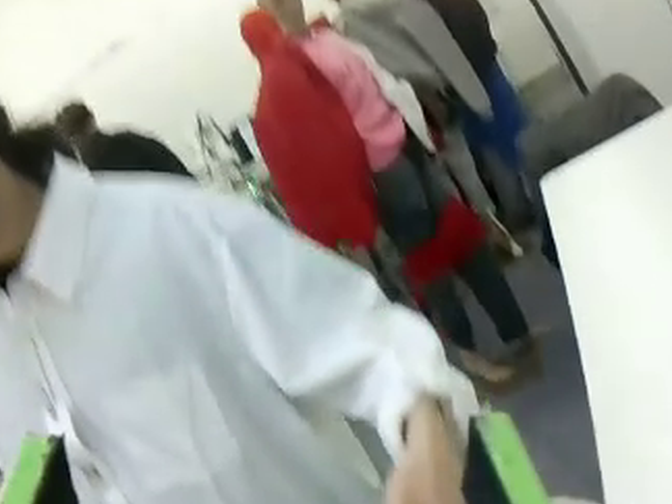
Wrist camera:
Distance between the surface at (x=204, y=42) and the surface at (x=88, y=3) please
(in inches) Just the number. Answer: 40.3
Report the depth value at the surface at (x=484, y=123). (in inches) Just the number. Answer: 133.2
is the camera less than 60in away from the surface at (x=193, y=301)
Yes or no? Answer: Yes.
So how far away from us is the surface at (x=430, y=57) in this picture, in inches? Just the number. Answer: 125.2
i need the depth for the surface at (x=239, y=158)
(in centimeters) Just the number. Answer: 508.1
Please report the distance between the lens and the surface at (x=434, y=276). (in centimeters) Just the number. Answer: 250.8
